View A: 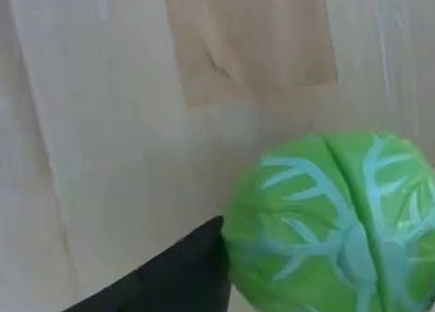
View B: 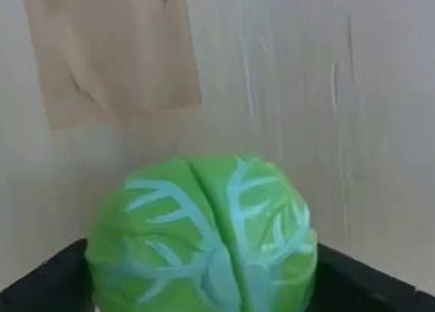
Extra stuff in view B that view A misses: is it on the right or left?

right

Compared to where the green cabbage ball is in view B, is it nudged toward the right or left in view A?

right

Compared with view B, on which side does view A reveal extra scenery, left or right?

left

